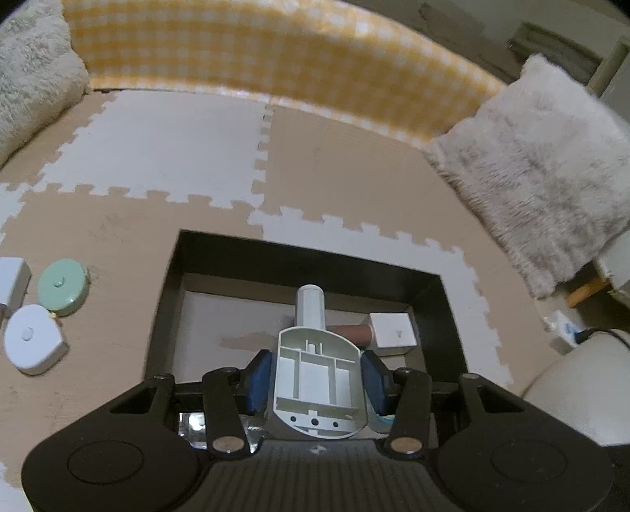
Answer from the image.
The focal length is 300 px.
Question: How far are the surface at <359, 166> and the surface at <363, 250> from each other (mm)? No need to be exact. Digits only.
Answer: 172

Question: Which is nearest the camera out of the open black box at <221, 250> and the foam mat at <156, 153>?
Answer: open black box

Question: How far does the camera sit from the green disc at <63, 286> (mm)? No need to be exact. Digits only.
Answer: 173

